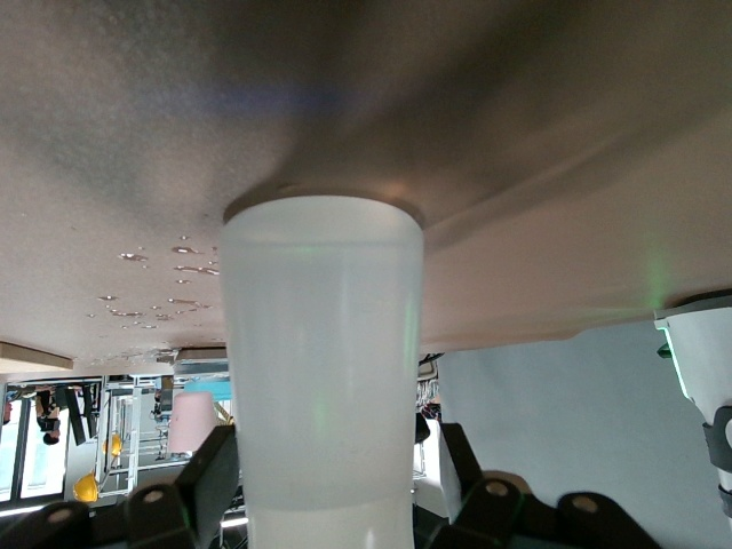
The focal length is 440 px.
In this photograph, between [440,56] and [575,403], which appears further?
[575,403]

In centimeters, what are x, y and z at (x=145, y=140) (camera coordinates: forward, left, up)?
(9.4, 4.7, 2.9)

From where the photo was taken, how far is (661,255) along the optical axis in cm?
23.1

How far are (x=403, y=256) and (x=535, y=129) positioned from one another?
2.15 inches

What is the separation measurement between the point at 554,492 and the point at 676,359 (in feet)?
4.492

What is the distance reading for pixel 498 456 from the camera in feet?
6.029

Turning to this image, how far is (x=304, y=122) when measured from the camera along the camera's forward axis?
9.1 centimetres

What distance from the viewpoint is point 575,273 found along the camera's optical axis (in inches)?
10.52

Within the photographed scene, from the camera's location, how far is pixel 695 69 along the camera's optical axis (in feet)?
0.264

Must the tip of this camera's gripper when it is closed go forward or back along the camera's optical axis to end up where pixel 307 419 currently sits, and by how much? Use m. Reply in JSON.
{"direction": "back", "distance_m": 0.039}

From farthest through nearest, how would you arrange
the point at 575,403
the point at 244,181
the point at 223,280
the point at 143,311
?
the point at 575,403 → the point at 143,311 → the point at 223,280 → the point at 244,181

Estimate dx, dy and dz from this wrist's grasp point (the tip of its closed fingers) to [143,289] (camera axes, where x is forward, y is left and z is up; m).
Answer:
(0.077, 0.112, 0.052)

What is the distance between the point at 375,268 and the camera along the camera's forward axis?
13.1 centimetres

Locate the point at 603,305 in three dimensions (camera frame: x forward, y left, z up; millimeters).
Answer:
(440, -235, -30)

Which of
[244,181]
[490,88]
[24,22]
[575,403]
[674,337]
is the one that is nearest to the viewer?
[24,22]

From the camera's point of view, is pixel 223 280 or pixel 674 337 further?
pixel 674 337

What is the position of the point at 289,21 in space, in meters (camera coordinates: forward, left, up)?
(0.065, 0.012, 0.038)

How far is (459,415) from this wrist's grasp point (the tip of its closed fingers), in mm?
2052

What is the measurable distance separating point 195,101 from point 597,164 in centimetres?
10.0

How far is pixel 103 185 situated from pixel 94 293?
0.502 feet

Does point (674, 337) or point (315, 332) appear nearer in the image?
point (315, 332)

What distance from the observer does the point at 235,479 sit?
15.0 cm

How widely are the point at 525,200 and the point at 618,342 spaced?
142.7cm

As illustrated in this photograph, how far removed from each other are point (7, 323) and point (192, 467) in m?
0.297

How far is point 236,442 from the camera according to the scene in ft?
0.488

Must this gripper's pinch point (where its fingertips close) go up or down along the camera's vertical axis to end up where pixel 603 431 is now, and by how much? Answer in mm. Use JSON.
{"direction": "down", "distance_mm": 434}

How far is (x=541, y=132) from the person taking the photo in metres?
0.100
